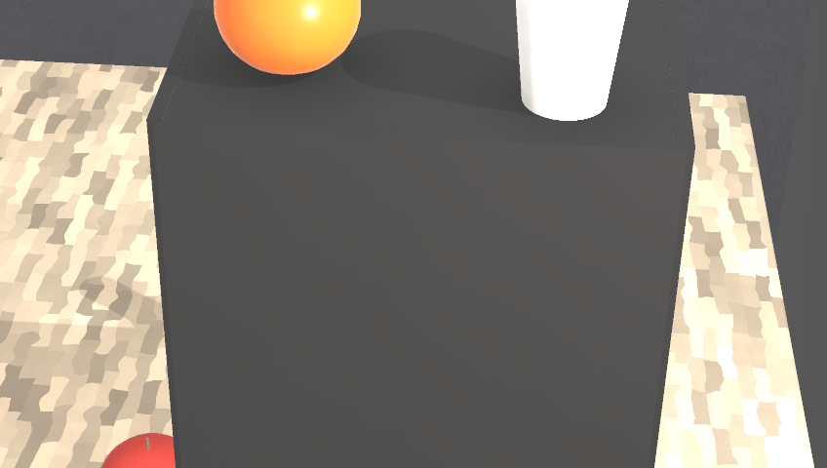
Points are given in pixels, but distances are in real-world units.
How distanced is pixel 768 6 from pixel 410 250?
11.182 ft

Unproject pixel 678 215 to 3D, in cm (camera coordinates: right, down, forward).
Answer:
(13.9, -0.9, 88.9)

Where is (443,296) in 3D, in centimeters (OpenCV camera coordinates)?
(1.6, 3.5, 93.0)

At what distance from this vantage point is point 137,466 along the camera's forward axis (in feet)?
4.126

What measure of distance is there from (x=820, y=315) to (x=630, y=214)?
2.876 ft

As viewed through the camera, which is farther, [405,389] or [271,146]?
[405,389]

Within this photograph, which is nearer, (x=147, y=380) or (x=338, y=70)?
(x=338, y=70)

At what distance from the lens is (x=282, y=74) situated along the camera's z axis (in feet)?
3.041

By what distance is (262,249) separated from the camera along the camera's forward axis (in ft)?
3.019

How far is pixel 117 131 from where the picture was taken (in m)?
1.802

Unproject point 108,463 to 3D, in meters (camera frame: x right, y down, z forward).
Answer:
(-0.229, 0.173, 1.272)

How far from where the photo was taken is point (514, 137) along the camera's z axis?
875mm

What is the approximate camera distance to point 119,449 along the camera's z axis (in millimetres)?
1277

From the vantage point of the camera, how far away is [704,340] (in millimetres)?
1515

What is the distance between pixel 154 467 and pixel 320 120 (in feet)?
1.514

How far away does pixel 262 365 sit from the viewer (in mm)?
966

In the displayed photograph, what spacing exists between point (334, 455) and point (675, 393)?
0.528 m

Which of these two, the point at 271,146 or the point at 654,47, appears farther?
the point at 654,47

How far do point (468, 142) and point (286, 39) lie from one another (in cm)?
11.0

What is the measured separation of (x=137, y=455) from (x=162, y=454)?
1.8 cm

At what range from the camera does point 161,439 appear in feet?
4.207

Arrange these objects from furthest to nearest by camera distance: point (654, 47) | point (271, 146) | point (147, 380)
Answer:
point (147, 380), point (654, 47), point (271, 146)

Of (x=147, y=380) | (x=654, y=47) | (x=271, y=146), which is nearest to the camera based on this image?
(x=271, y=146)
